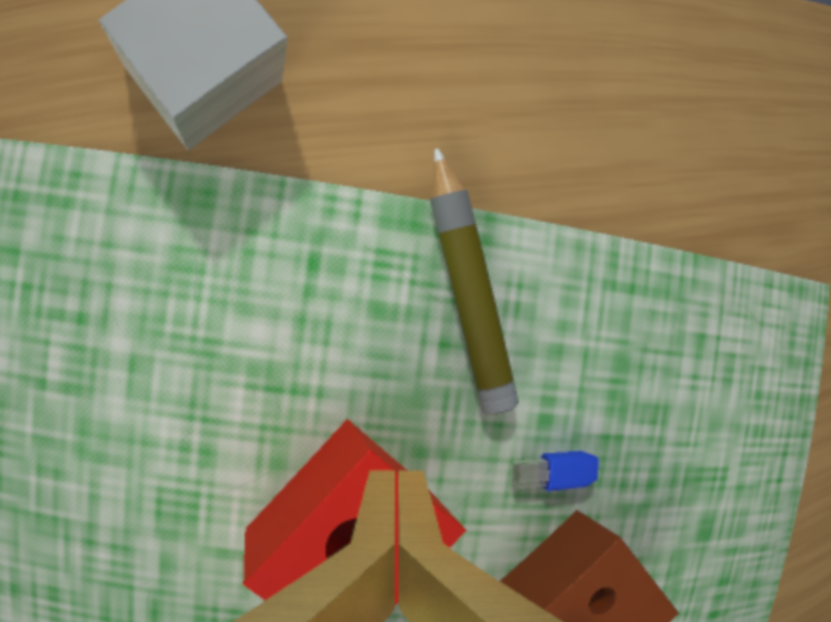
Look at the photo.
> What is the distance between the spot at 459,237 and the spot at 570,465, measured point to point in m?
~0.116 m
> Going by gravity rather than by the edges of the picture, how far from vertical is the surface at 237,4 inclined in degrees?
~90 degrees
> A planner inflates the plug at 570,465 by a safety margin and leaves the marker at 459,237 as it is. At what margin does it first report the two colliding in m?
~0.027 m
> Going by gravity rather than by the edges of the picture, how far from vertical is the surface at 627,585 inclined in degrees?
~90 degrees
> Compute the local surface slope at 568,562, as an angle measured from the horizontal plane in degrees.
~90 degrees
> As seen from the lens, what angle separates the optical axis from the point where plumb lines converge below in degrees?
~14 degrees
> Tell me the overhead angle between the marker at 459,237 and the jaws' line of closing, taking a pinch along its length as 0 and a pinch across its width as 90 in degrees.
~76 degrees
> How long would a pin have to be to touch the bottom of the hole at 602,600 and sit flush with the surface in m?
~0.011 m
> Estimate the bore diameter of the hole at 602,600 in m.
~0.014 m
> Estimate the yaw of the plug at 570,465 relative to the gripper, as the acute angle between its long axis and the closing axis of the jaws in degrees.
~2 degrees
